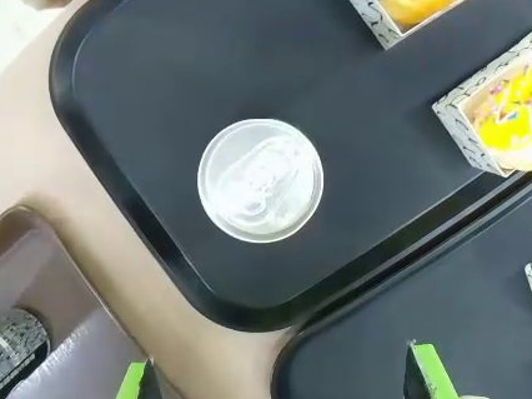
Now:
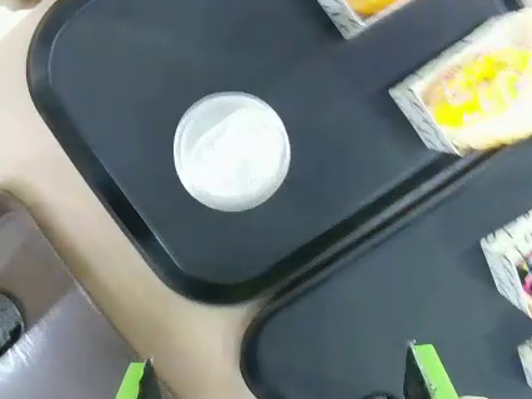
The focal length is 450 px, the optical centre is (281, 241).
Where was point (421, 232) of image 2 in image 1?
[462, 255]
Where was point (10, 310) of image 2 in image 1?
[35, 328]
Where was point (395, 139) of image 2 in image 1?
[436, 158]
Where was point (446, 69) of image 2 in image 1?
[493, 83]
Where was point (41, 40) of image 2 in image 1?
[64, 52]
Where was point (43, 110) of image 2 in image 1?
[66, 124]
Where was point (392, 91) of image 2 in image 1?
[435, 106]
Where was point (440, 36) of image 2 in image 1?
[484, 47]
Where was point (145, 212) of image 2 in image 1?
[173, 231]
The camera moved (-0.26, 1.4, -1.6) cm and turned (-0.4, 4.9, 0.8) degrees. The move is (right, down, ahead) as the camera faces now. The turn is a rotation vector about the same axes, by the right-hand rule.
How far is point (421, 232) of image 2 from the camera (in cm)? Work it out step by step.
In image 1: (462, 255)
Lens distortion: too large to triangulate
Estimated depth ~ 33.3 cm
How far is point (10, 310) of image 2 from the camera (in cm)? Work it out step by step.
In image 1: (35, 328)
Lens distortion: too large to triangulate
Estimated depth ~ 31.4 cm
